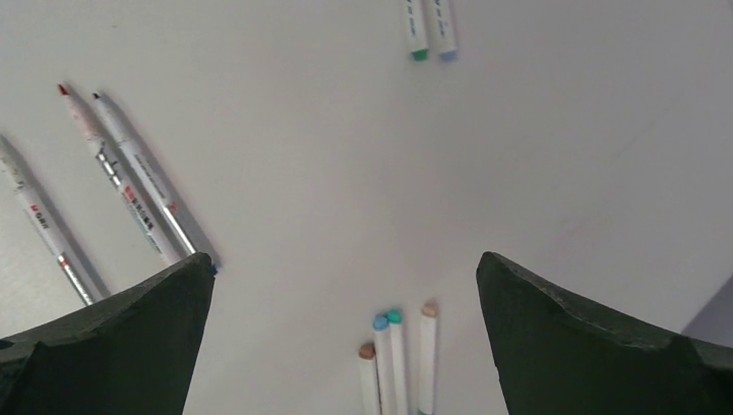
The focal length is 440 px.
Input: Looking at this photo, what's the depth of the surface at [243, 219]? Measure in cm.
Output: 29.5 cm.
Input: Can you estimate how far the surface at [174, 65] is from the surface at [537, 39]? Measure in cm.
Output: 27.6 cm.
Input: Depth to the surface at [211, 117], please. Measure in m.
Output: 0.279 m.
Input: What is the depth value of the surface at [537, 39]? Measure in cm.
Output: 35.7 cm.
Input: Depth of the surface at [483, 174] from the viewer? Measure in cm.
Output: 35.8 cm.
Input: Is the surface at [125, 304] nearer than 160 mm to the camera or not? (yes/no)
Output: Yes.
